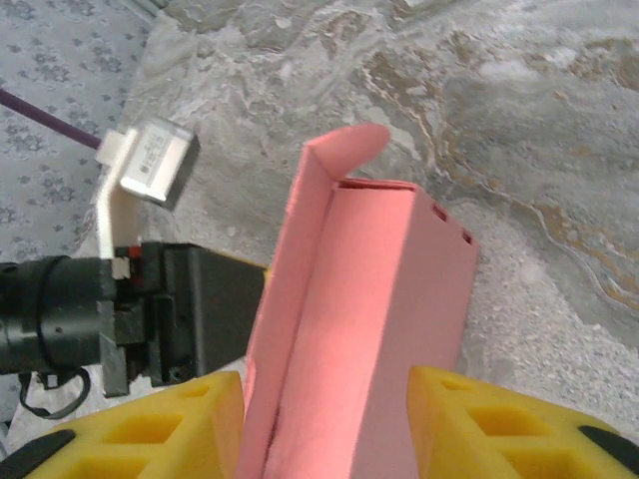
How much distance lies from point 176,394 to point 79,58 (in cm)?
69.8

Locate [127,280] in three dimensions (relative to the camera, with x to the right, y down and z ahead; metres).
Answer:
(-0.087, 0.018, 0.174)

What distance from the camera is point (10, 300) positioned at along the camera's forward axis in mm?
176

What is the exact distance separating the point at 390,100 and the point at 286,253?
0.673 ft

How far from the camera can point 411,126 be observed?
0.288 metres

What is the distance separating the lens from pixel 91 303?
0.183m

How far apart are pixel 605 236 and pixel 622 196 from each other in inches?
0.89

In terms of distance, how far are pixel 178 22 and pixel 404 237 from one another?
23.46 inches

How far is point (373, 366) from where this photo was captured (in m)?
0.149

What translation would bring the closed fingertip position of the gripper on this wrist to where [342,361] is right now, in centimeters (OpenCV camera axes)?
(0.8, 1.3, 6.0)

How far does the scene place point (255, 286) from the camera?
0.185m

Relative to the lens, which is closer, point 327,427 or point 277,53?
point 327,427

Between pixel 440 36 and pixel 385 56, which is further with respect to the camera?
pixel 385 56

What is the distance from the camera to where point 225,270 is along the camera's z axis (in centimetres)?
18.1

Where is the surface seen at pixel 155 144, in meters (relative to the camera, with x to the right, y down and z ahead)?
(-0.080, -0.047, 0.188)

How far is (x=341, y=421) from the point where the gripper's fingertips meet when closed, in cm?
6.6

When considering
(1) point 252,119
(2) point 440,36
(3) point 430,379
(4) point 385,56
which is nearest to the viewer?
(3) point 430,379

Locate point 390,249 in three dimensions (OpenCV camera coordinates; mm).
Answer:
(28, 4, 157)

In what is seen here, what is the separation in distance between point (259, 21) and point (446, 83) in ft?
0.900

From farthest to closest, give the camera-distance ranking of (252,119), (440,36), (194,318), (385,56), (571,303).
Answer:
(252,119), (385,56), (440,36), (571,303), (194,318)

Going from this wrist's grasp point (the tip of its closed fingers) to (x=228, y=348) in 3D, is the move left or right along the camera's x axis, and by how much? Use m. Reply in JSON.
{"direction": "left", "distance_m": 0.044}

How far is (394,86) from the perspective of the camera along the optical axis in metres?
0.307

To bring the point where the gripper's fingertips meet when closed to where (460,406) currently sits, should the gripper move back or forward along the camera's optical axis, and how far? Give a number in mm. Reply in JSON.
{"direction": "back", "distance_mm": 23}

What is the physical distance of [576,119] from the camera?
222 millimetres

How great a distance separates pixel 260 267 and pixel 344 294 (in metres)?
0.048

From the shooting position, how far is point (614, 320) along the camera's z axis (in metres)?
0.189

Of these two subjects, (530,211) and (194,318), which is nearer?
(194,318)
